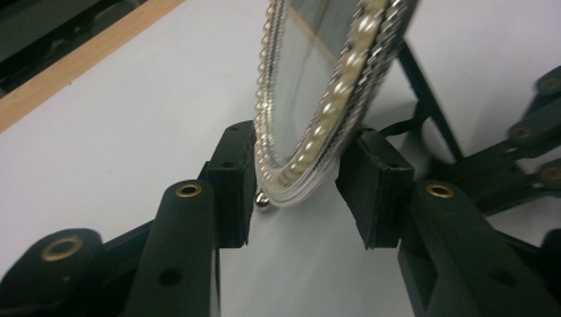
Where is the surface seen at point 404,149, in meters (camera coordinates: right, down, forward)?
(0.077, -0.006, 0.178)

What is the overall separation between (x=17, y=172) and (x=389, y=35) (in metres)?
0.272

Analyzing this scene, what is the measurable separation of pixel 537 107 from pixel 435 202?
0.335ft

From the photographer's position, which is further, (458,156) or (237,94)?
(237,94)

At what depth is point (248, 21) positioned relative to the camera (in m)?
0.297

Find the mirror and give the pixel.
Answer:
[311, 99]

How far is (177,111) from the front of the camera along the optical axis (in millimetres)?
230

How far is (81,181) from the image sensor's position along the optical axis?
0.659 feet

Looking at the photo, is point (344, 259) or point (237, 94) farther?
point (237, 94)

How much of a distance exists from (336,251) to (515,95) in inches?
6.41

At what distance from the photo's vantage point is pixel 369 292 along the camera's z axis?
0.135 m

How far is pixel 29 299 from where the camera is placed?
1.92 inches

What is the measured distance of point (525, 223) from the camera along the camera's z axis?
5.61 inches

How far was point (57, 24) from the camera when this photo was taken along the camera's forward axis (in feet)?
4.581

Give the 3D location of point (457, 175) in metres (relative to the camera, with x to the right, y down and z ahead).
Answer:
(0.079, 0.007, 0.127)

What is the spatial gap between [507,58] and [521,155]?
0.134 meters

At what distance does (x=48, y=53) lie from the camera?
154.5cm
